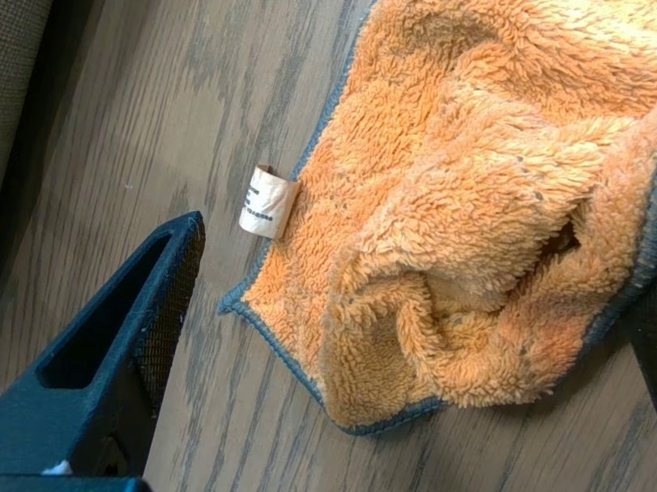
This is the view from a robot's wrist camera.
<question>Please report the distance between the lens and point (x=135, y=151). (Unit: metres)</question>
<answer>0.275 metres</answer>
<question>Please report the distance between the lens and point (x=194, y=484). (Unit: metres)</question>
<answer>0.250 metres</answer>
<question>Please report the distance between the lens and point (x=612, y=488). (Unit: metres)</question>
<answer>0.132 metres</answer>
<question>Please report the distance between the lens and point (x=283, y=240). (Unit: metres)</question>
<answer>0.196 metres</answer>
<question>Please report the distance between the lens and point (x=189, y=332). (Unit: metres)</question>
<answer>0.246 metres</answer>
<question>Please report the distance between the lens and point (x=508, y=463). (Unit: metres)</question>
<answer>0.151 metres</answer>
